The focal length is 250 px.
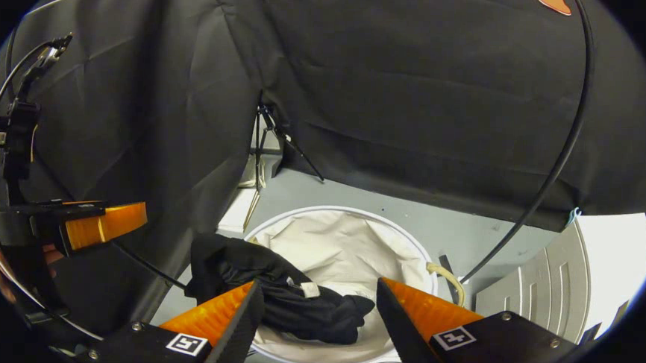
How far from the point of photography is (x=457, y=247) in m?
0.77

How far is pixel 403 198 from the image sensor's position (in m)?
0.94

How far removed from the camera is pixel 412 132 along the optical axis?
0.77 meters

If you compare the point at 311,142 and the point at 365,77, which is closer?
the point at 365,77

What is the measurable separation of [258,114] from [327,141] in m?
0.32

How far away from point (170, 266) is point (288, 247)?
0.78m

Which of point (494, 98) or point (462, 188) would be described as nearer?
point (494, 98)

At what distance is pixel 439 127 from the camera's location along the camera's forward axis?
718 millimetres

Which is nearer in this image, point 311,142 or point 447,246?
point 447,246

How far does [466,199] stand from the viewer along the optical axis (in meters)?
0.85

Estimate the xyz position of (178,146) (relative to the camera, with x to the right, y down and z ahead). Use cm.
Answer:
(-55.0, -15.0, 78.7)

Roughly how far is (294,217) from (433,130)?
57.9 cm

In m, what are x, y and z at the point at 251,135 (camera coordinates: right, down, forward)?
(-0.311, -0.227, 0.986)

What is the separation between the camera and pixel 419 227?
33.26 inches

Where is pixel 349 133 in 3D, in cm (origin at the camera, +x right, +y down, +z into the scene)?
(10.1, -20.3, 88.0)

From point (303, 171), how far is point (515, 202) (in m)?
0.94

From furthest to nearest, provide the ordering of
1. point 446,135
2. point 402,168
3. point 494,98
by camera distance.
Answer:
point 402,168 > point 446,135 > point 494,98

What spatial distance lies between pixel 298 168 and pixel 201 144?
434mm

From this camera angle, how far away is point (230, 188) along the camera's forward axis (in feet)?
3.26

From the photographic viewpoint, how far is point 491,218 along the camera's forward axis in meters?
0.82

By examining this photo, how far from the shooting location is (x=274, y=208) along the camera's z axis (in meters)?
0.94

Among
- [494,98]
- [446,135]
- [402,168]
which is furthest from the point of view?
[402,168]

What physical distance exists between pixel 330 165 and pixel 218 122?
49.9cm
